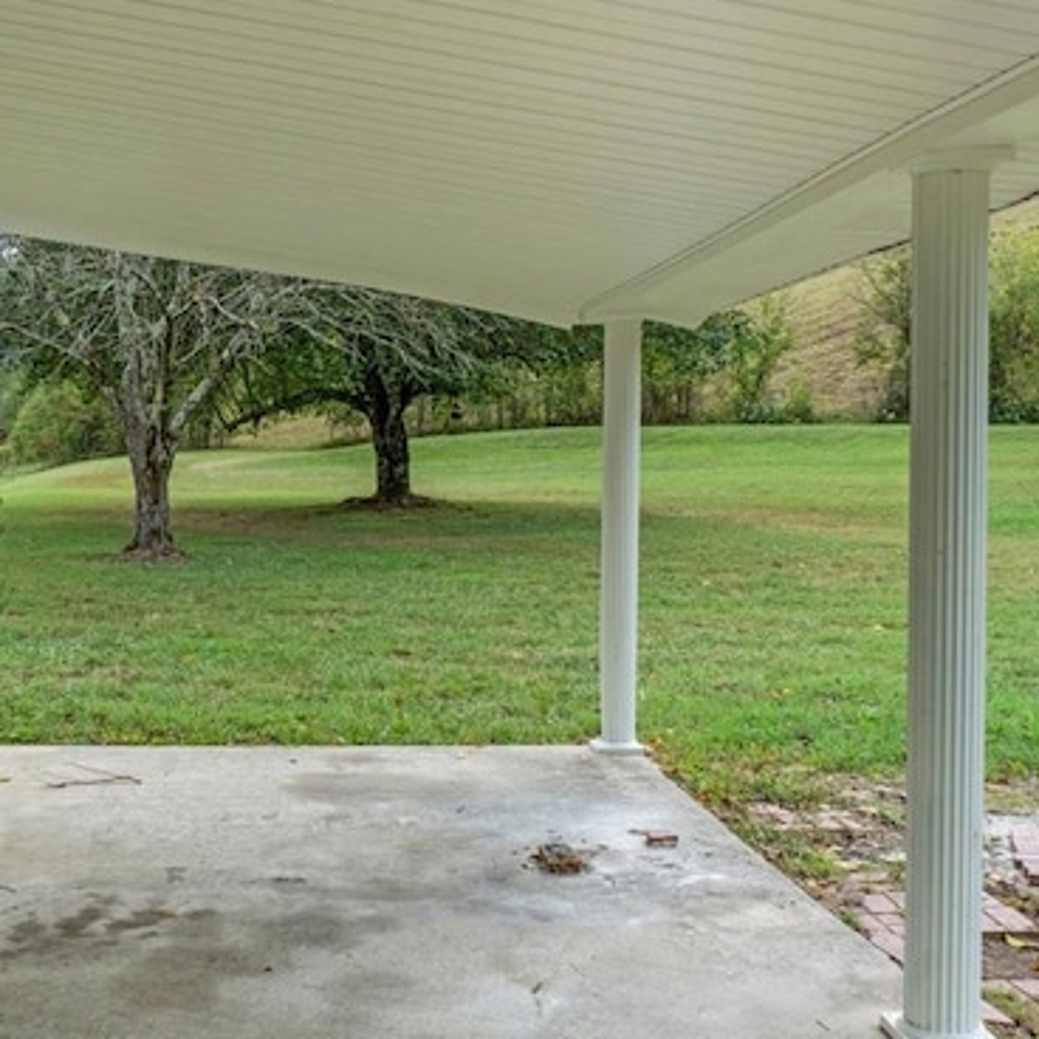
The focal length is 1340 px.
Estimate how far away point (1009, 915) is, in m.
4.445
